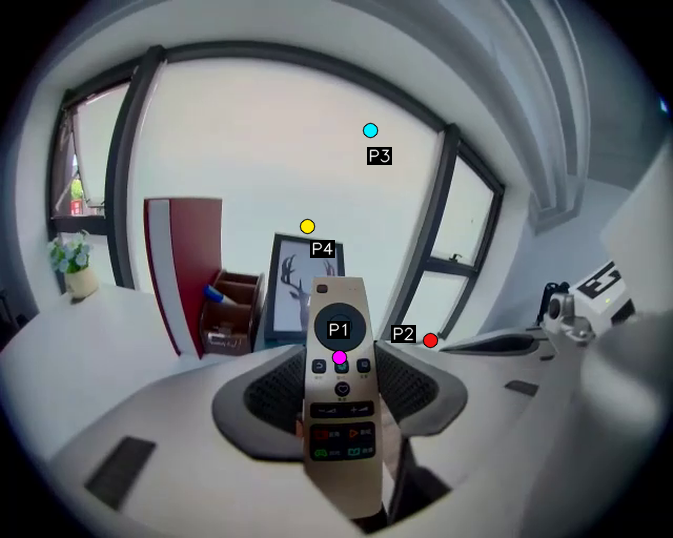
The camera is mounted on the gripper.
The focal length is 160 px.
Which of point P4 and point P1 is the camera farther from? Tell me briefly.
Farther: point P4

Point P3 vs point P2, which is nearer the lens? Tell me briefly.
Point P3, it seems.

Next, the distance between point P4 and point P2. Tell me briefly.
Roughly 166.8 centimetres in a straight line.

